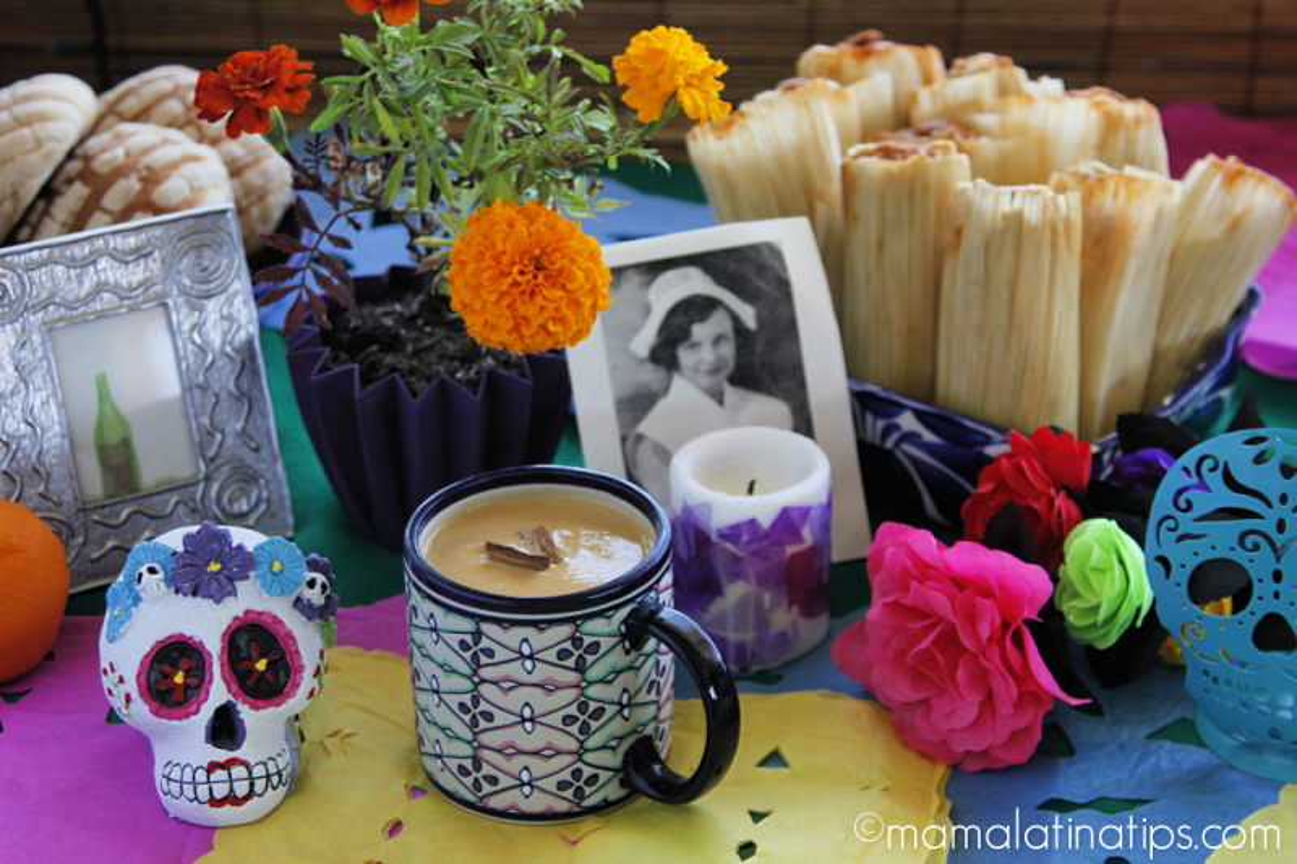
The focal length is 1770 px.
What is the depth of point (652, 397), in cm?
77.8
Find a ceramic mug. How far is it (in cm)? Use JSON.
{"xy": [558, 676], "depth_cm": 61.3}
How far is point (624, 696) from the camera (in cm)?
62.7
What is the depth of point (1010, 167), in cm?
83.5
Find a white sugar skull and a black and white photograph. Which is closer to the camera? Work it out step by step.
White sugar skull: pixel (216, 665), depth ~ 61.8 cm
Black and white photograph: pixel (715, 352), depth ~ 78.4 cm
Depths: 61.8 < 78.4
Answer: white sugar skull
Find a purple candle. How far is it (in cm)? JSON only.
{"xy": [753, 543], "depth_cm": 70.2}
